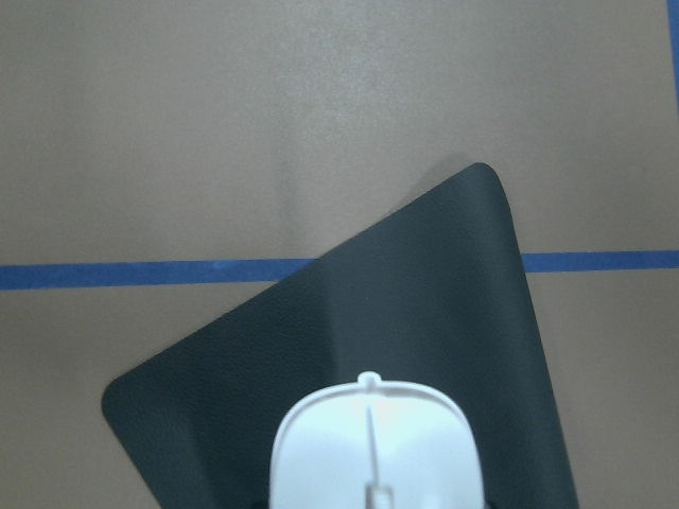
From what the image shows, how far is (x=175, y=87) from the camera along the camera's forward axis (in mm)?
220

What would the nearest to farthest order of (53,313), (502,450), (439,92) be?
(53,313), (502,450), (439,92)

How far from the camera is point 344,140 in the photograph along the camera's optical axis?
0.236 meters

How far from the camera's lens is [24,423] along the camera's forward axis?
0.194 metres

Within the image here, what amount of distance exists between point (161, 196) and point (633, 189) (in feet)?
0.810

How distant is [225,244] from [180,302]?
3.2 cm

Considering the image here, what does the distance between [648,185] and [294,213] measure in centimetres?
20.0

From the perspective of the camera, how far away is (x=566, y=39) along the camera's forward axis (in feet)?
0.888

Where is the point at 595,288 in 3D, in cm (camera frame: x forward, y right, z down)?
(26.0, 13.5, 1.7)

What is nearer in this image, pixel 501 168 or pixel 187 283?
pixel 187 283

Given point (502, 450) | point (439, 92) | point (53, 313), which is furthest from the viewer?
point (439, 92)

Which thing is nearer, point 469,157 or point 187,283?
point 187,283

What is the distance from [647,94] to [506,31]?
9.3 cm

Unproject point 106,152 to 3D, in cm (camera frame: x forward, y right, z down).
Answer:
(21.1, -10.0, -4.5)

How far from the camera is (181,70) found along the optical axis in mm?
222

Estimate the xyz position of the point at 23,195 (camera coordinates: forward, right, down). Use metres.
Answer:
(0.202, -0.130, -0.025)

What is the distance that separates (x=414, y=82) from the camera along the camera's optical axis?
0.247m

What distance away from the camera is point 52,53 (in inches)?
8.26

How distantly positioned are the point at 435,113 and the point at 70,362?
0.201 m

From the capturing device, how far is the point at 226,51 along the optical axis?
227 millimetres

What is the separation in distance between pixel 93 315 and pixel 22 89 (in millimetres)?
100

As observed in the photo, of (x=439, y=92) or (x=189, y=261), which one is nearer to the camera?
(x=189, y=261)

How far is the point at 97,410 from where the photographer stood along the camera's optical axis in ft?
0.657
